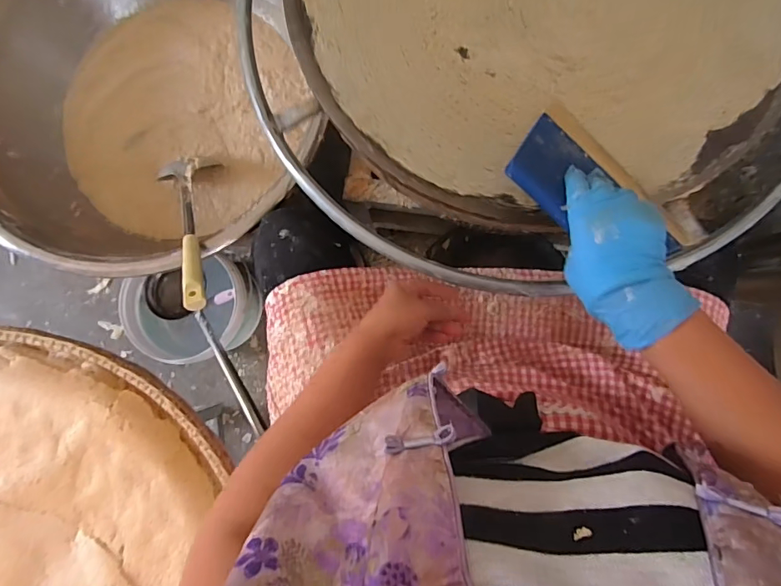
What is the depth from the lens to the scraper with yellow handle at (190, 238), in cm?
70.1
